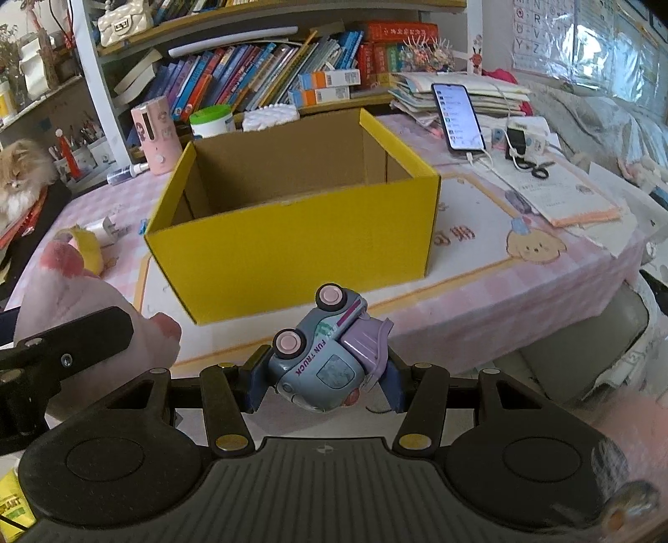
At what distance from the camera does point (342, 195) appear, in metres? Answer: 0.232
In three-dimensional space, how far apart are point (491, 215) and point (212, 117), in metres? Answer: 0.554
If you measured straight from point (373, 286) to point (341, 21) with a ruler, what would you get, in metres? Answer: 0.816
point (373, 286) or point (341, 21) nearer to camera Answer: point (373, 286)
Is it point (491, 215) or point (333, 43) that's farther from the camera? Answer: point (333, 43)
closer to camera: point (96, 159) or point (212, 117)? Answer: point (212, 117)
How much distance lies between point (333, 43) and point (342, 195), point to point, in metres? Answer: 0.696
